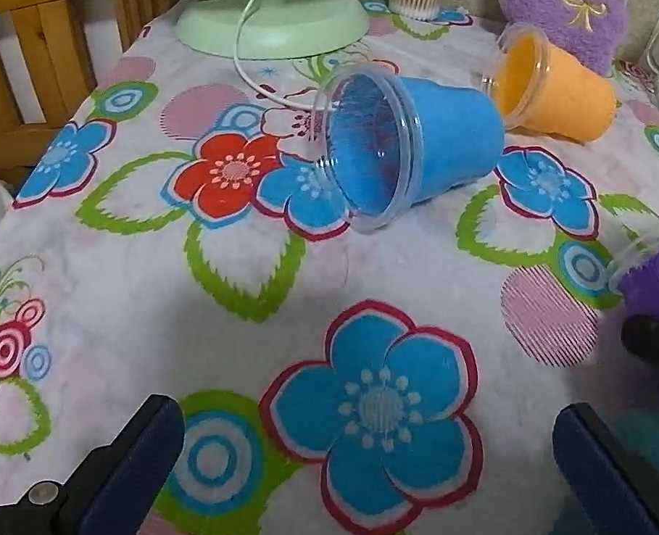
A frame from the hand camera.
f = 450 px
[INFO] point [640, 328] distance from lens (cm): 15
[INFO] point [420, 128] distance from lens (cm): 17
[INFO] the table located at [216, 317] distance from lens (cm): 18
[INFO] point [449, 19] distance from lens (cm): 40
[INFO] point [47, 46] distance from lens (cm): 43
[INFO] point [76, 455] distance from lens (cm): 14
